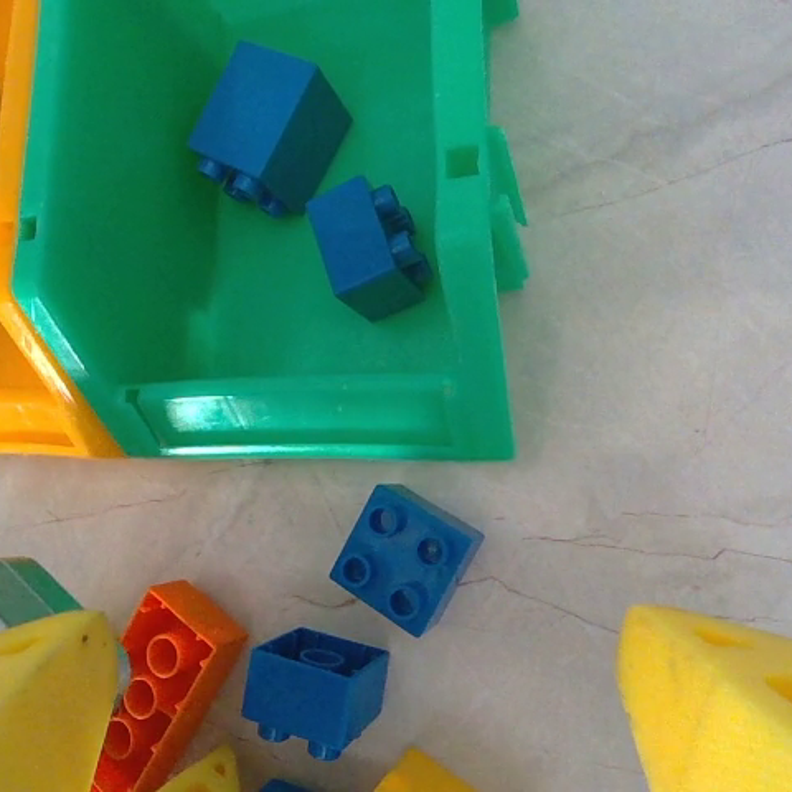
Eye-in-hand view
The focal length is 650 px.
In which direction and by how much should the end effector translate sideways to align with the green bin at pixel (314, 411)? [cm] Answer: Left: 1.2 cm.
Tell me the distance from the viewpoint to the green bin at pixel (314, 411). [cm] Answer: 17.2 cm.
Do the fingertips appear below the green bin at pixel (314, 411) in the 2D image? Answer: Yes.
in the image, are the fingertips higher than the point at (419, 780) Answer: Yes.
